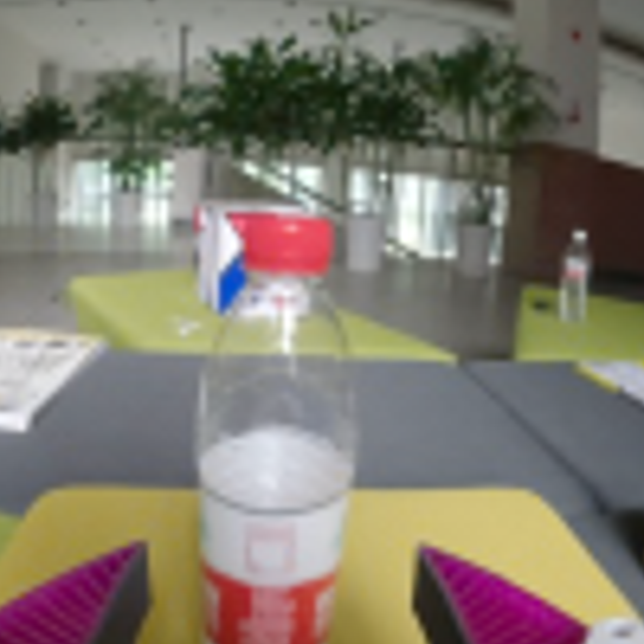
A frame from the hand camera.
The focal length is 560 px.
1. Checking: how far is pixel (518, 280) from my camera right now?
4.7 m
2. Hey, which is nearer the camera, pixel (202, 16) or pixel (254, 125)?
pixel (254, 125)
3. What is the distance between the camera and pixel (357, 621)?
0.3 m
4. Looking at this photo, what's the depth of pixel (550, 67)?
4.2 m
5. how far away is pixel (447, 35) from the camera in this shot
7.0 m
6. For this image, is pixel (54, 35) less than 5 m away from the camera? Write 1 for yes and 0 for no.
0
7. Any idea how far pixel (254, 125) is from pixel (54, 35)?
5.9 m
8. Distance of pixel (518, 280) relative to pixel (550, 67)?
1.9 m
